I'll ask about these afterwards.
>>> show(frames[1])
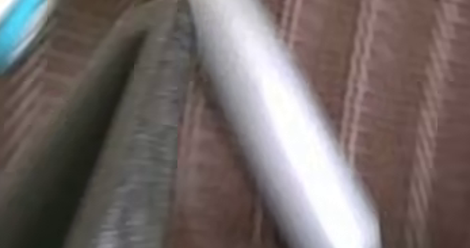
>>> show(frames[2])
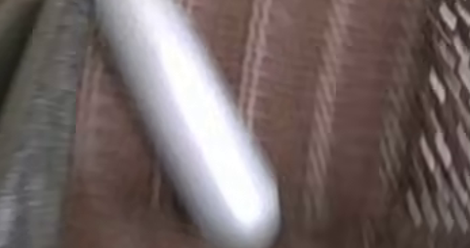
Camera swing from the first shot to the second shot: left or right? right
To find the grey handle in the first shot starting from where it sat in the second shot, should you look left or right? right
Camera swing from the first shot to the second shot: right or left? right
